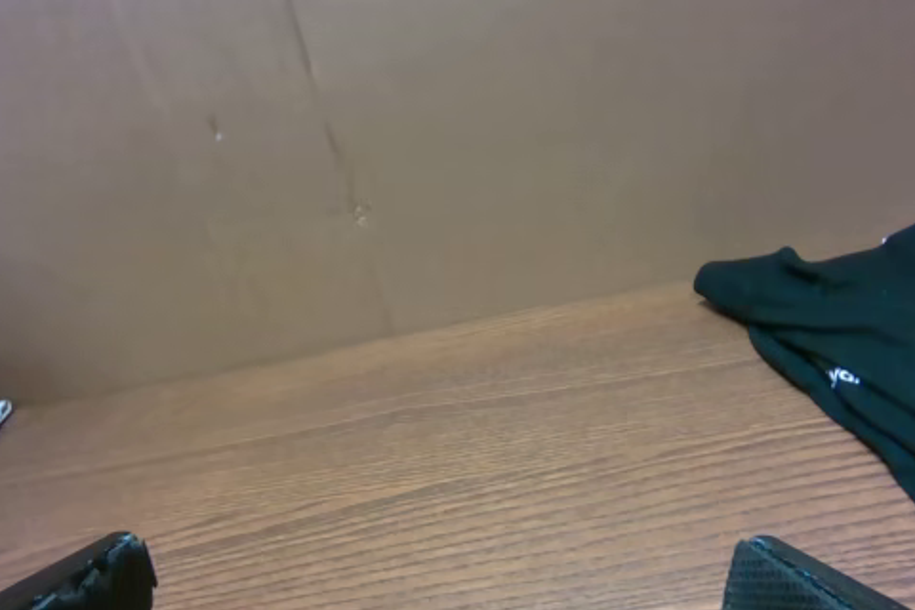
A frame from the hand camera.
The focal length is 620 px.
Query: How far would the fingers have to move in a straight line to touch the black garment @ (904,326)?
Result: 43.5 cm
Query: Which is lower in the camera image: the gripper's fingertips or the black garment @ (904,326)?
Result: the gripper's fingertips
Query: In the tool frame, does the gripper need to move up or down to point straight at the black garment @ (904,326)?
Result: down
